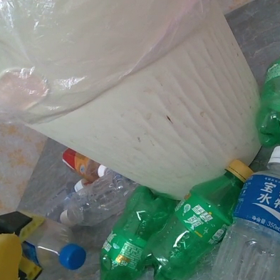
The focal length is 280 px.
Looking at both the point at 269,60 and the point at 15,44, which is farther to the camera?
the point at 269,60

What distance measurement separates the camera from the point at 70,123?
24.2 cm

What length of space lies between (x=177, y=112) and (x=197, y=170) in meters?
0.091

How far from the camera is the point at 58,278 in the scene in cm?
48.1

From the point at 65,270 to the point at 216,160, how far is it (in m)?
0.337

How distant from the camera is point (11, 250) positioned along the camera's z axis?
90mm

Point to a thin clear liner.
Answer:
[58, 53]

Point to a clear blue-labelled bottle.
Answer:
(265, 232)

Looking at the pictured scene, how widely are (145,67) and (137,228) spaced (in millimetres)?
215

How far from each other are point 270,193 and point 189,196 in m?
0.091

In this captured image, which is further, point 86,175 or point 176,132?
point 86,175

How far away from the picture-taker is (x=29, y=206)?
2.288 feet

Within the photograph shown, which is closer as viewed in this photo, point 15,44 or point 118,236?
point 15,44

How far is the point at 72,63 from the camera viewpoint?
0.190m

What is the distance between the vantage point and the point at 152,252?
0.306m

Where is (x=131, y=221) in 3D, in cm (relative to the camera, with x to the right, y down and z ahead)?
(-1.1, 10.3, 35.5)

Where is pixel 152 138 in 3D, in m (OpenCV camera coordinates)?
(0.012, -0.001, 0.263)

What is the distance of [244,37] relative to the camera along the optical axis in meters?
0.482

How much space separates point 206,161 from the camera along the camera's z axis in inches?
12.00
